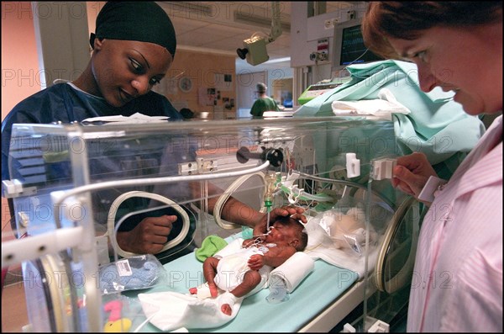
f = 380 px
Input: Depth-wise, which is further back, the white blanket under baby at (210, 307) or the spot at pixel (459, 13)?
Output: the white blanket under baby at (210, 307)
Input: So is the incubator mattress further from the camera than 200 centimetres, would you say? (yes/no)
Output: no
Input: How far is the spot at pixel (408, 13) from me, looking through this camera?
Output: around 55.5 centimetres
Input: I need the actual distance from the white blanket under baby at (210, 307) to the incubator latch at (261, 156), not the on-screen one.
Output: around 30.0 centimetres
